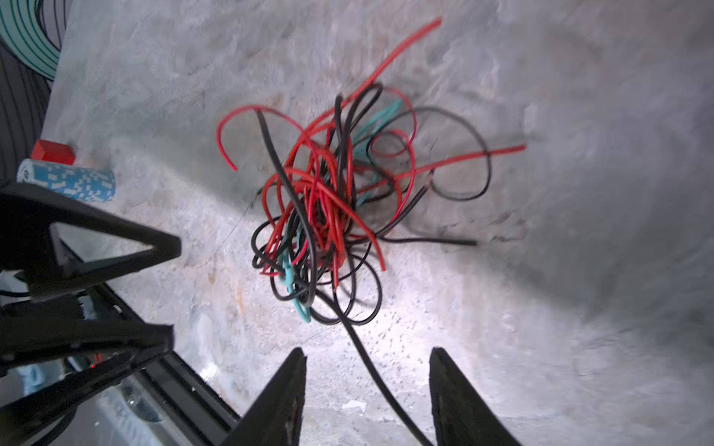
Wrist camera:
Tell me the distance between the camera and point (569,116). Measure in centimeters. It's about 15.9 centimetres away.
i need the depth for point (552,293)
Measure in centimeters. Around 15.9 centimetres.
Depth reading at point (123,55)? Measure in centimeters. It's 33.1 centimetres away.
How far is point (324,359) from point (563,230)? Measure in centimeters. I'd say 20.0 centimetres.
Do you think point (324,359) or point (563,230) is closer to the camera? Point (563,230), I think.
How far away does point (272,343) sit from the point where this was shot? Measure in centimeters. Looks like 23.4 centimetres.
